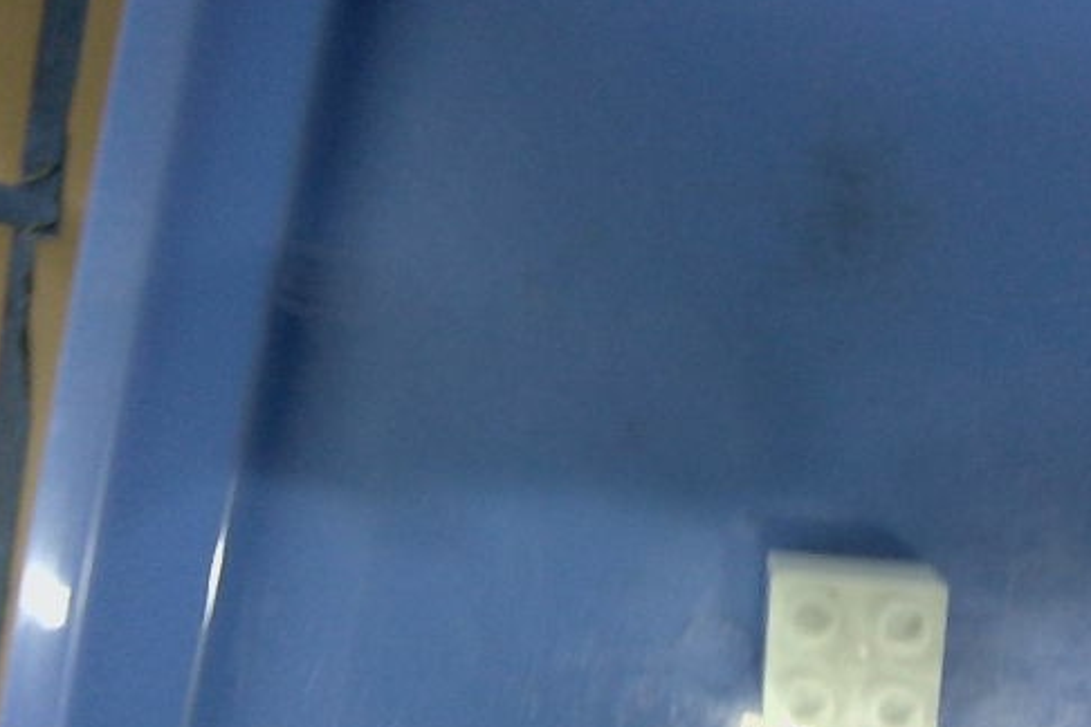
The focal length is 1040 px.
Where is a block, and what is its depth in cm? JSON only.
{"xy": [851, 624], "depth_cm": 21.4}
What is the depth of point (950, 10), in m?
0.216
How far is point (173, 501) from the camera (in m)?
0.220
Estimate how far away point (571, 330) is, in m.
0.235
